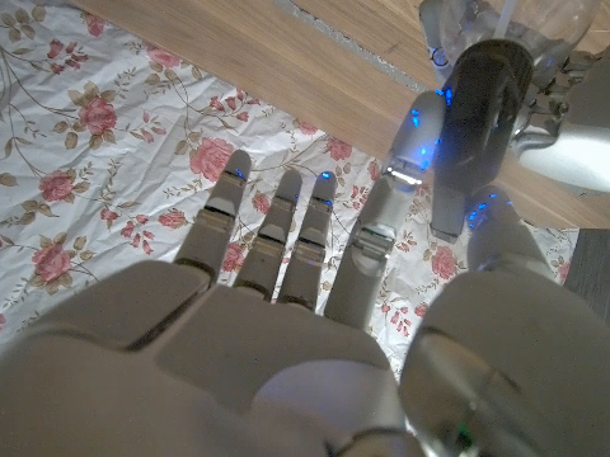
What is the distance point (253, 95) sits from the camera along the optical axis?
1.926ft

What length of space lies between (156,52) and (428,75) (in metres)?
0.471

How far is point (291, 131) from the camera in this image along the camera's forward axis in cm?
61.3

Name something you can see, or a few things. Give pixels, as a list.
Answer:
- dark cap (482,95)

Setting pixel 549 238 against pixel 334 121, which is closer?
pixel 334 121

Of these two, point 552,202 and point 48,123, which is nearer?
point 48,123

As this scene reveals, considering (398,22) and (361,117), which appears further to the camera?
(361,117)

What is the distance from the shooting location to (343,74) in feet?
1.401

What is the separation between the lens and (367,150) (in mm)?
643

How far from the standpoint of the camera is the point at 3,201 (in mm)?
483

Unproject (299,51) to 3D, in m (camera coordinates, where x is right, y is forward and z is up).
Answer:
(-0.006, 0.415, 0.233)

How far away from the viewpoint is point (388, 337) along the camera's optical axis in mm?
627

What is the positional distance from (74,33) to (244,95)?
27.6cm

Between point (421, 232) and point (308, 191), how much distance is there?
11.50 inches

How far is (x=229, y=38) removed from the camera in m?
0.443

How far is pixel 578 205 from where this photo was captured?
0.556m

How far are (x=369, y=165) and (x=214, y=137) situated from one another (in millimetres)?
338

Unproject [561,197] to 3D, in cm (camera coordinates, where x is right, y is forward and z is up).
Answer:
(52.8, 55.1, 5.9)
